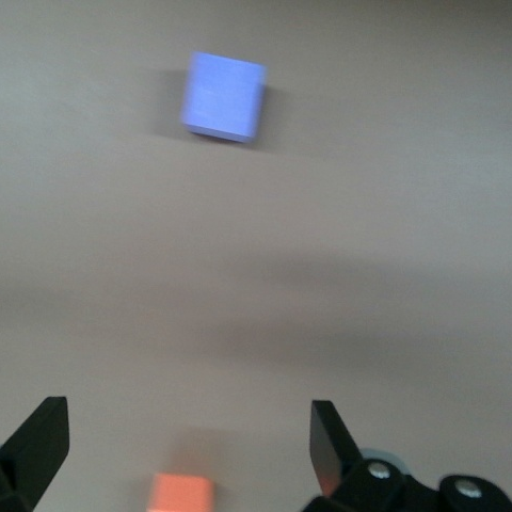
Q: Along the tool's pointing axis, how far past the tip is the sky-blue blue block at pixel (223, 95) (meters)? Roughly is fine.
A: 0.21 meters
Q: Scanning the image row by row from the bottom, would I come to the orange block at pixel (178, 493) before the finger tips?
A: yes
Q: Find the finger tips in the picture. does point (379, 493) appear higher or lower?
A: lower
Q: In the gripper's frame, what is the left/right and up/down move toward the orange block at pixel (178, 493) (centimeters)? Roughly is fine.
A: left by 3 centimeters, down by 24 centimeters
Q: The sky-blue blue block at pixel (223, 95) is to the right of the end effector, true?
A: yes
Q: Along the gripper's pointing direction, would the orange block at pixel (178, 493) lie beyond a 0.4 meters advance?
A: no
